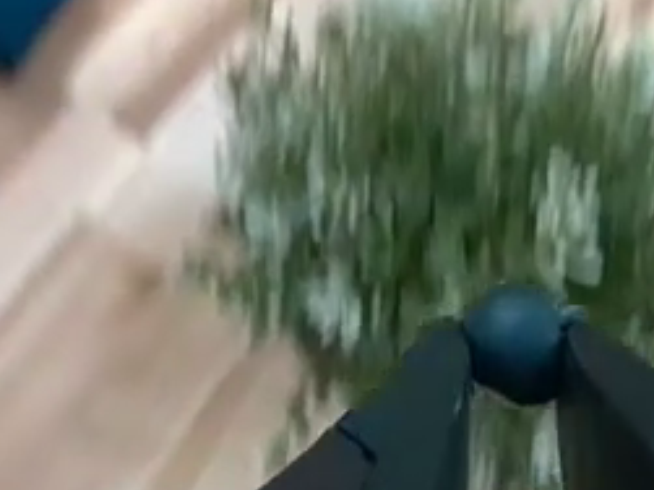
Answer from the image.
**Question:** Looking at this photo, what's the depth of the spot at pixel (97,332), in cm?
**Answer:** 35.9 cm

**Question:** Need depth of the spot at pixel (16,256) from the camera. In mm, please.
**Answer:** 355 mm

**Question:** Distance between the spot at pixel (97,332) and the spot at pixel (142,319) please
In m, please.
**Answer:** 0.018 m

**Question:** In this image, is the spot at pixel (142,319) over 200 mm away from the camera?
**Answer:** yes

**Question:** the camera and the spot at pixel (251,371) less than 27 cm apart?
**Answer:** no

